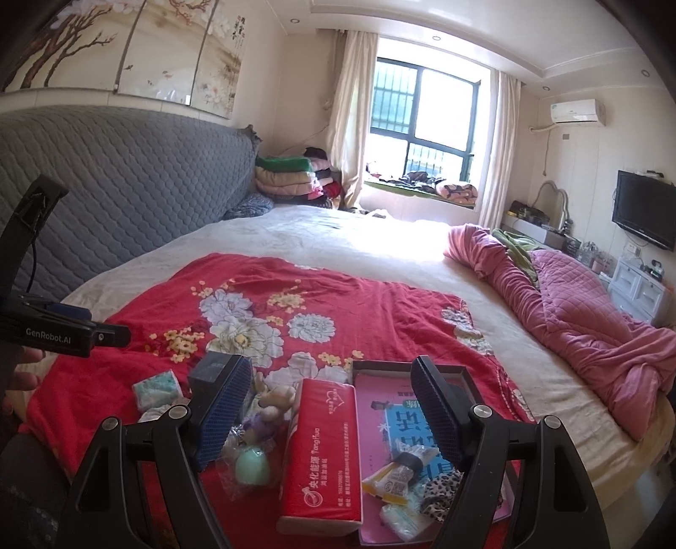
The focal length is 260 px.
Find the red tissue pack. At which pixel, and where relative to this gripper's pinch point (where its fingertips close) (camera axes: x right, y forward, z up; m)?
(324, 460), offset (-0.009, 0.081, -0.126)

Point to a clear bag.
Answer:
[252,466]

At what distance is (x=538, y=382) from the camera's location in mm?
429

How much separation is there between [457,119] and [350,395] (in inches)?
161.51

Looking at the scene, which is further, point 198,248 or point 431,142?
point 431,142

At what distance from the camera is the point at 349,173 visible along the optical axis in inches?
100.98

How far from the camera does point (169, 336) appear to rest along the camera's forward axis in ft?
1.457

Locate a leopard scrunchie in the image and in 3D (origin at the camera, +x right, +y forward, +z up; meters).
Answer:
(441,492), at (0.120, 0.205, -0.225)

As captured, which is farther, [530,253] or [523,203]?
[523,203]

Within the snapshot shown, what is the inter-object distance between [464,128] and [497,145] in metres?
0.973

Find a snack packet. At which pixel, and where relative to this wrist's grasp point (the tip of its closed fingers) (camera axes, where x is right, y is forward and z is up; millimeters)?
[398,471], offset (74, 109, -171)

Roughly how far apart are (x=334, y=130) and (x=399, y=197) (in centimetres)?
107.4

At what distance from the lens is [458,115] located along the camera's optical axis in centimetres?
286.9

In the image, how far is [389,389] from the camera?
1.341ft

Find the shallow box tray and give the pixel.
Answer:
[371, 366]

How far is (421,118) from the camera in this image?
9.791 feet

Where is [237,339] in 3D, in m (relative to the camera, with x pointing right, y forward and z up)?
(-0.184, 0.475, -0.097)

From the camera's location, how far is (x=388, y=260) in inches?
40.38

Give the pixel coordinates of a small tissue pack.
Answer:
[400, 522]

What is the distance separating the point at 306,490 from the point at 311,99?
3.222 metres

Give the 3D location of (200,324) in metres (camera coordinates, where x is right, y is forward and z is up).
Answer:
(-0.279, 0.496, -0.074)

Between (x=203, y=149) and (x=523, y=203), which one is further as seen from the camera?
(x=523, y=203)

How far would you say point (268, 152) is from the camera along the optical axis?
8.332 ft
